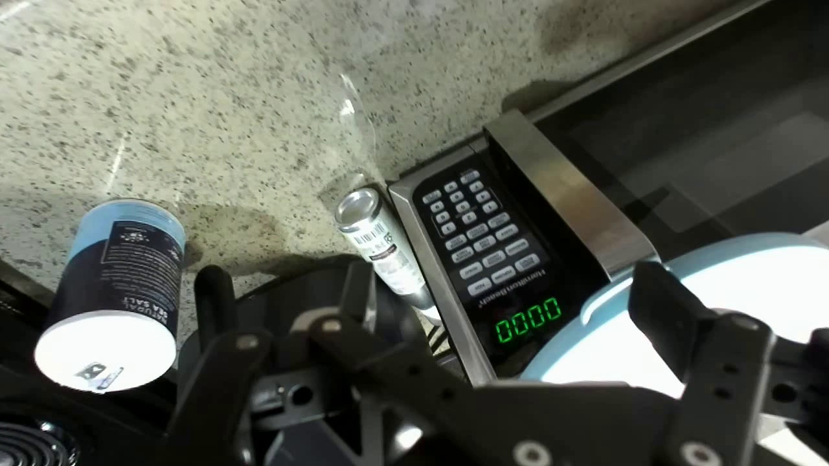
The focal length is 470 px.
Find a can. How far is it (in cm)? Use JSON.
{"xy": [105, 350], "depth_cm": 33.7}
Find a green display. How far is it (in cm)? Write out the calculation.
Position in the image: (533, 318)
Endpoints: (497, 334), (558, 306)
Span in pixels = sqrt((558 - 497)^2 + (334 - 306)^2) = 67 px
True span ≈ 4.3 cm
Distance from the camera = focal length * true span / span in pixels = 470 * 4.3 / 67 = 30.2 cm
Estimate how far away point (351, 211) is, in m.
0.463
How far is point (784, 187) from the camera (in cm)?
30.5
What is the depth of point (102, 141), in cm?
38.3
